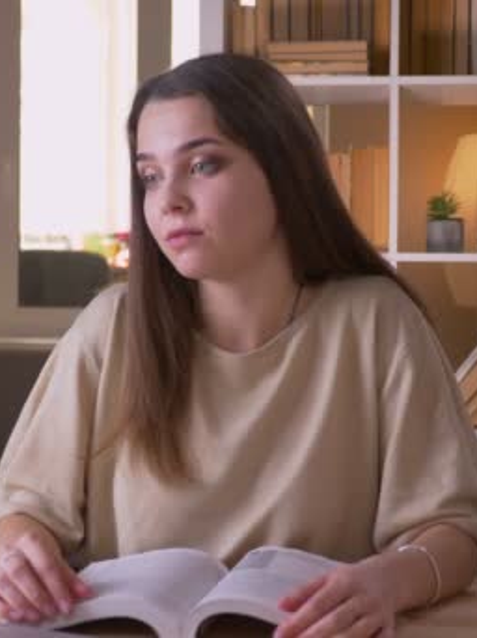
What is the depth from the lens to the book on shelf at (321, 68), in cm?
302.3
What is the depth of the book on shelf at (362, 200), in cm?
315.2
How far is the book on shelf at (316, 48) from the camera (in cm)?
302.0
